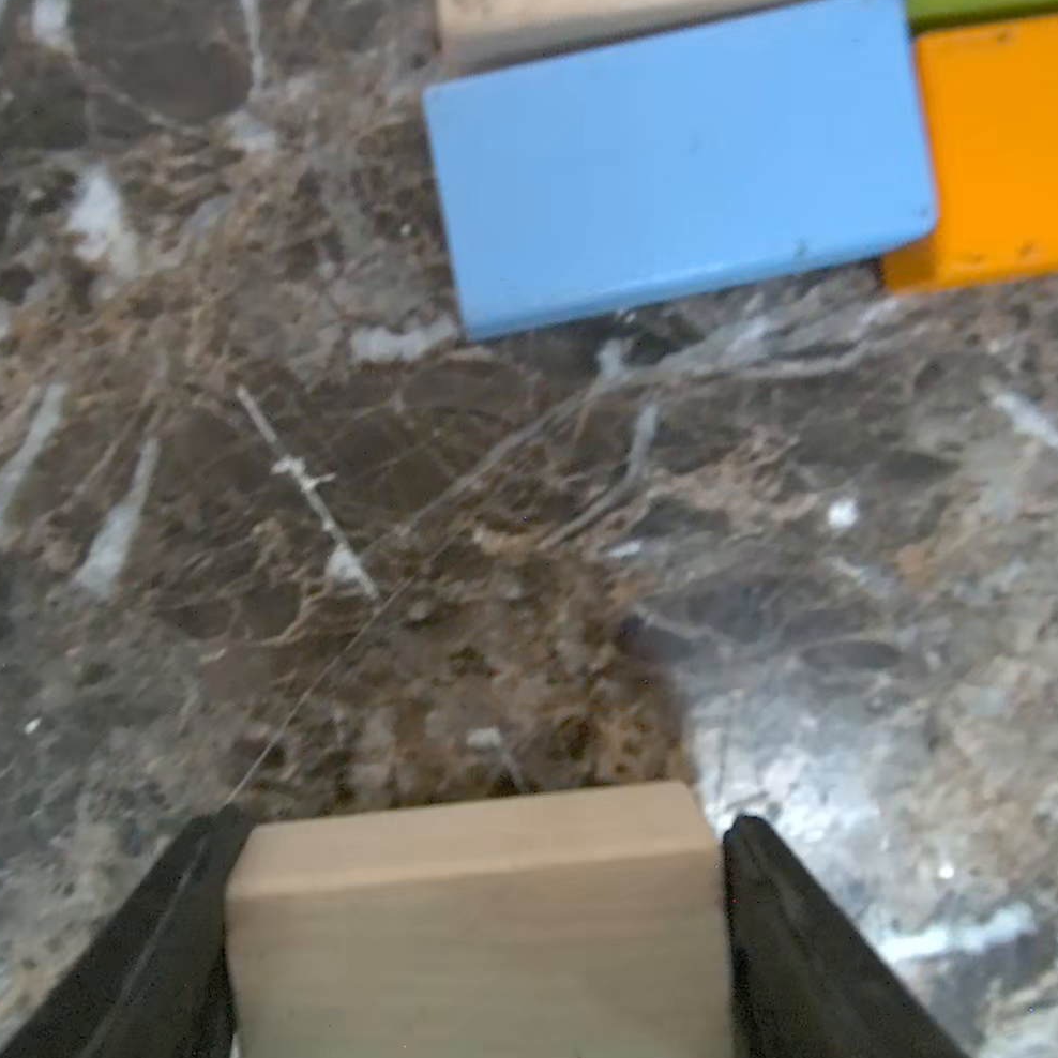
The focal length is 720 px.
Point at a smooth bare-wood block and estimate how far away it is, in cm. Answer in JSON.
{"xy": [486, 946], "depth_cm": 8.2}
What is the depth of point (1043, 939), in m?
0.108
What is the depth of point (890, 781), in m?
0.107
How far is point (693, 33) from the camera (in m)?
0.089
